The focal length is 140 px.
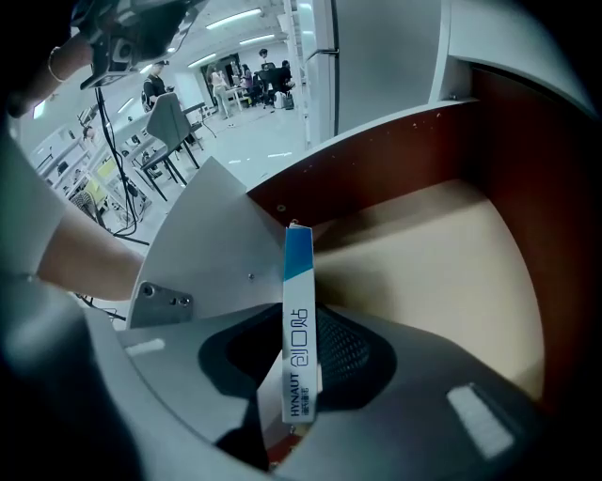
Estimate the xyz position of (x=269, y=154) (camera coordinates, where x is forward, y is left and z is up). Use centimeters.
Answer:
(140.4, 36.0, 90.0)

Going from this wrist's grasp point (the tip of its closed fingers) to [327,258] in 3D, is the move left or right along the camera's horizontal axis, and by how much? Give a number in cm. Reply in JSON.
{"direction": "right", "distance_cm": 3.8}

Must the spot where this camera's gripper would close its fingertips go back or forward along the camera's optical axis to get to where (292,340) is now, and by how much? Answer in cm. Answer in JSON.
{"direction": "back", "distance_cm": 1.9}

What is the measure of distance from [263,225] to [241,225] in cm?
3.3

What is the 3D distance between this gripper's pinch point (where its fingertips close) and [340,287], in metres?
0.065

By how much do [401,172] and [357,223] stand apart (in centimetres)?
7.6

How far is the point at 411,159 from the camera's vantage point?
109 mm

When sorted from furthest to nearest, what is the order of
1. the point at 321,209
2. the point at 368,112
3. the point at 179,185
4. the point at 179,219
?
1. the point at 179,185
2. the point at 368,112
3. the point at 321,209
4. the point at 179,219

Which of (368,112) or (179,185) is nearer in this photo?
(368,112)

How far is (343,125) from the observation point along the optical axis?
39.1cm

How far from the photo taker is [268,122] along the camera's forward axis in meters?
2.046

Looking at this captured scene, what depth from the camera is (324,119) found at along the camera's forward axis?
14.93 inches

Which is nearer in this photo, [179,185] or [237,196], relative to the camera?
[237,196]

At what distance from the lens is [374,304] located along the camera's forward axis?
0.407 ft

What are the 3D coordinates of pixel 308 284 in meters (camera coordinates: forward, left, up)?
(0.098, -0.005, -0.034)

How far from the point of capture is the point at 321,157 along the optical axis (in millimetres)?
119

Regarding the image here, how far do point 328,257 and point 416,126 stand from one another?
163 mm

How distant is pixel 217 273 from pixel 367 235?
0.519 feet

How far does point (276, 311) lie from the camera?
0.088 meters

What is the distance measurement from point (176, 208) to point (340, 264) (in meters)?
0.168

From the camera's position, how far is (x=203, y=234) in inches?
4.05

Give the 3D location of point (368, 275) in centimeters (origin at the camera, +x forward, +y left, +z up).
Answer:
(13.9, -6.9, -4.1)

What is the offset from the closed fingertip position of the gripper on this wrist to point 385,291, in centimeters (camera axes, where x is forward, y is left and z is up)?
(1.7, -8.9, -0.1)

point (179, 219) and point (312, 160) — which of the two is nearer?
point (179, 219)

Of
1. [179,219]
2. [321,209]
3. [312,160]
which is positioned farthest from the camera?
[321,209]

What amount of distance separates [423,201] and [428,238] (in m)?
0.046

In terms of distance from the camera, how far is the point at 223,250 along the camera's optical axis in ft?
0.382
